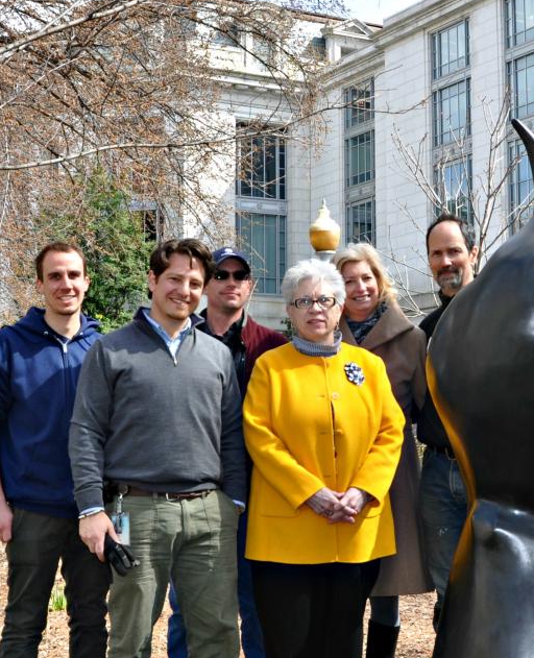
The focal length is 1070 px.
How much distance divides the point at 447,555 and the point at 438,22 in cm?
3467

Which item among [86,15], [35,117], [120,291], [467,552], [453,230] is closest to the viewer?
[467,552]

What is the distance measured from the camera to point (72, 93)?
8.67m

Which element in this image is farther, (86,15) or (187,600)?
(86,15)

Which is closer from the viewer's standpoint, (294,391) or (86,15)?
(294,391)

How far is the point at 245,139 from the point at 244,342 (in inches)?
148

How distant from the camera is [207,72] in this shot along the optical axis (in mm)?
8325

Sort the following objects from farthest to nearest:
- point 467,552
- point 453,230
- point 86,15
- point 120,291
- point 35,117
point 120,291, point 35,117, point 86,15, point 453,230, point 467,552

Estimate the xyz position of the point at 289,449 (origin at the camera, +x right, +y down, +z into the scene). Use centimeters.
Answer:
(9, 47, 414)

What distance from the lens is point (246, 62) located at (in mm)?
8474

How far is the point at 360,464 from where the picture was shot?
4159 mm

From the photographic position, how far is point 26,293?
10.7 metres

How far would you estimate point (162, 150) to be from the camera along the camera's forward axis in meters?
7.77

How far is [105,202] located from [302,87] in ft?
32.0

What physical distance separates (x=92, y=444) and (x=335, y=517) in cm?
94

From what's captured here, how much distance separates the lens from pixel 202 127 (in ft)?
27.5

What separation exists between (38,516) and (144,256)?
74.0 ft

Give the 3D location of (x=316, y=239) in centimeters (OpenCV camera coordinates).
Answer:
(28, -50, 599)

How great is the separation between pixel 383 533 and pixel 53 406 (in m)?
1.41

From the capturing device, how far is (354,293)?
467 cm

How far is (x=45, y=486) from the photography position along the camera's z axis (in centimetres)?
430

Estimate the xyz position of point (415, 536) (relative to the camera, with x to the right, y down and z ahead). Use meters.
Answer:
(0.62, 0.87, 4.50)
